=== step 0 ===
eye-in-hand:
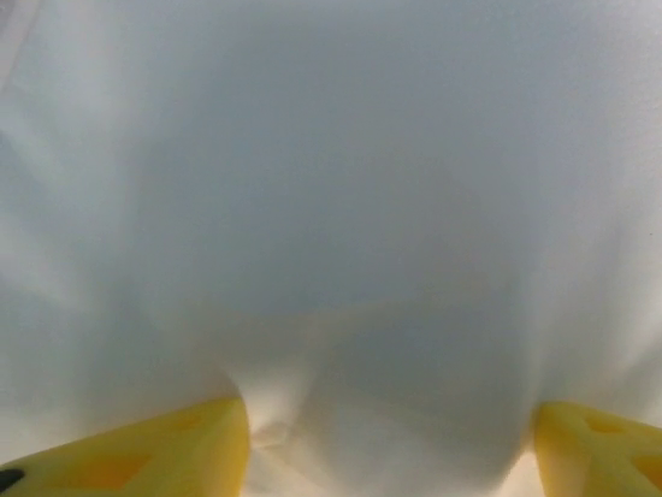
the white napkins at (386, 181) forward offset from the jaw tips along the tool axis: 0.9 centimeters
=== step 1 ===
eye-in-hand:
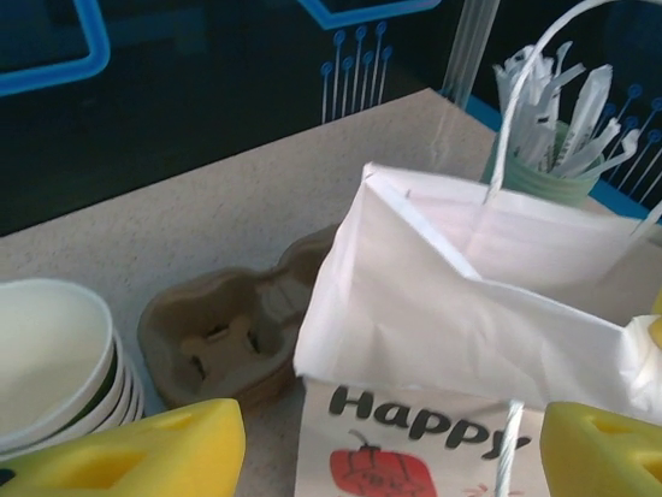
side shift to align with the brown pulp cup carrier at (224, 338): 13.6 centimeters left
